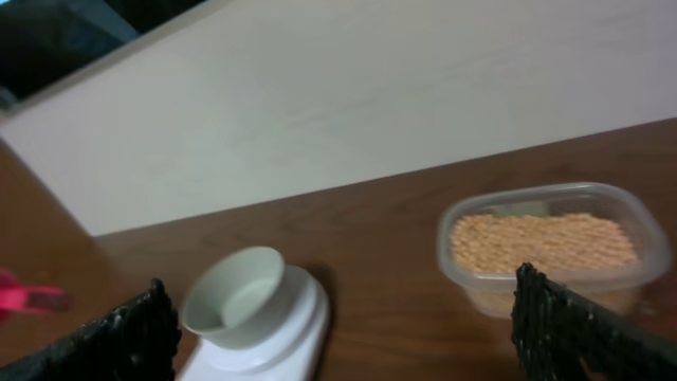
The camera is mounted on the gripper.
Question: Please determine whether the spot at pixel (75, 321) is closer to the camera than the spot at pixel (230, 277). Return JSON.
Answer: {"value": false}

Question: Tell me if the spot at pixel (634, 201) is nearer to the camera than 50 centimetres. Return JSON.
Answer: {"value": true}

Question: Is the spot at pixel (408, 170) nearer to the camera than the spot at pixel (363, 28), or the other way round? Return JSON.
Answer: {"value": "spot at pixel (363, 28)"}

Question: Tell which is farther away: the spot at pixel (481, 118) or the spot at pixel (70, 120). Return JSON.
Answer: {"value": "spot at pixel (70, 120)"}

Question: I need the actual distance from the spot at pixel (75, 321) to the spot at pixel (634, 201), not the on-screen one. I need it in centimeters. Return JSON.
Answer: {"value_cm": 81.6}

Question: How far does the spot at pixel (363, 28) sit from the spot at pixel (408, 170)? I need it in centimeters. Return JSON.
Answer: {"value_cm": 24.6}

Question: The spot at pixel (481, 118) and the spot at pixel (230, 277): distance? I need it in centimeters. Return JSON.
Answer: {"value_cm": 43.1}

